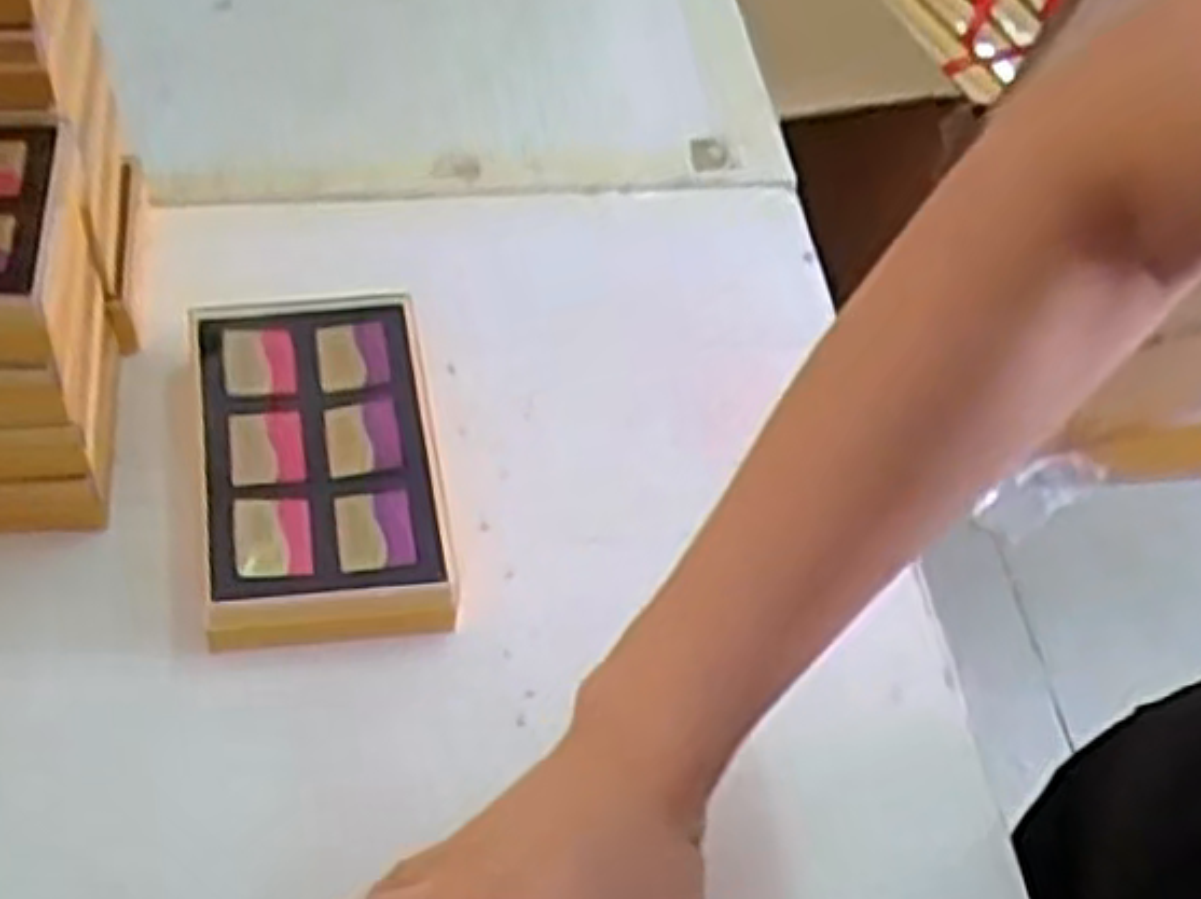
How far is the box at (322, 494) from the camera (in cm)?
60.3
